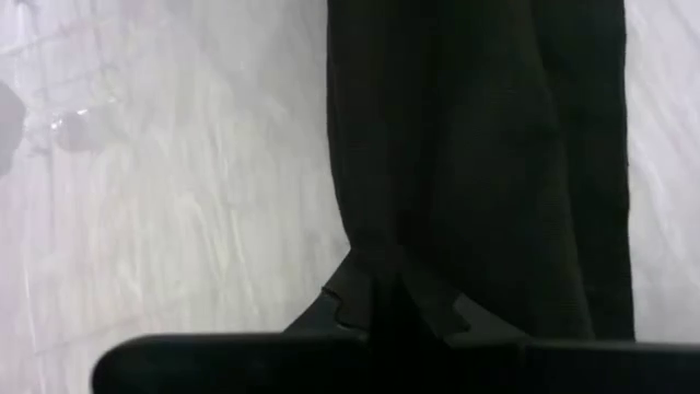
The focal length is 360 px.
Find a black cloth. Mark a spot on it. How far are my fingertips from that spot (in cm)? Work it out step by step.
Where the fingertips would meet: pixel (383, 259), depth ≈ 10.9 cm
Black cloth: pixel (477, 118), depth ≈ 12.3 cm
Forward = object depth - fingertip depth = 12.3 - 10.9 = 1.4 cm
Right of the fingertips ≈ 3.4 cm
Down from the fingertips ≈ -4.6 cm
Distance = sqrt(forward^2 + right^2 + down^2) = sqrt(1.4^2 + 3.4^2 + (-4.6)^2) = 5.9 cm
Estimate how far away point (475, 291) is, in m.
0.11
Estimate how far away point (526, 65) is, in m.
0.12
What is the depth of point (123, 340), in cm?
12.4
